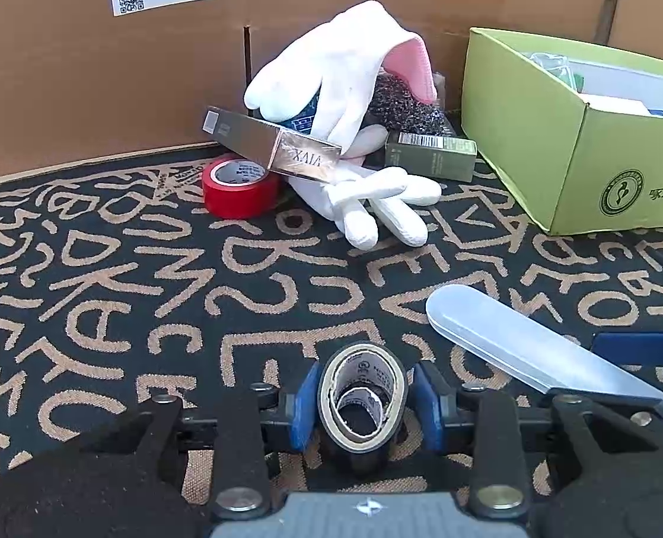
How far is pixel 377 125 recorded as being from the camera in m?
0.28

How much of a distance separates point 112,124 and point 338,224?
8.31 inches

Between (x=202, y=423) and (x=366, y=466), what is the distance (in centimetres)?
6.4

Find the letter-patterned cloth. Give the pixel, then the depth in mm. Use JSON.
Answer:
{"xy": [137, 289], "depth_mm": 202}

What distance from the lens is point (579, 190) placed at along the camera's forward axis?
0.720 ft

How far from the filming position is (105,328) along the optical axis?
182mm

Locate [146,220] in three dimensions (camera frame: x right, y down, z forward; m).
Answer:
(-0.110, -0.028, 0.248)

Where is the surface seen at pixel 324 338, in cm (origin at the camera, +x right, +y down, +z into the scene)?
(-0.3, 2.8, 18.2)

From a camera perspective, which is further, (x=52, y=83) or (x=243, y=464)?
(x=52, y=83)

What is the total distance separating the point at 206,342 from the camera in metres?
0.18

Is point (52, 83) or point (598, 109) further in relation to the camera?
point (52, 83)

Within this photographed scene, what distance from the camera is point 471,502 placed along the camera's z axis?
6.0cm

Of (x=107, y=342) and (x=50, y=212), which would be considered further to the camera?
(x=50, y=212)

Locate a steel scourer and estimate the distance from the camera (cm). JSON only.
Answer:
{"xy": [410, 108], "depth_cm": 28.4}

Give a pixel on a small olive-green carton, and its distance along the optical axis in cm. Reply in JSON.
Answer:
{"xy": [431, 156], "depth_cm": 28.0}

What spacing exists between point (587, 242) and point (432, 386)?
18.4 centimetres

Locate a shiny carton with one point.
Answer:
(280,144)

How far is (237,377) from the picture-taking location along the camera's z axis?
0.17 meters

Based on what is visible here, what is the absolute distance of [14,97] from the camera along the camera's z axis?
25.9cm

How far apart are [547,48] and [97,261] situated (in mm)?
348

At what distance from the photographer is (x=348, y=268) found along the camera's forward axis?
0.22 meters
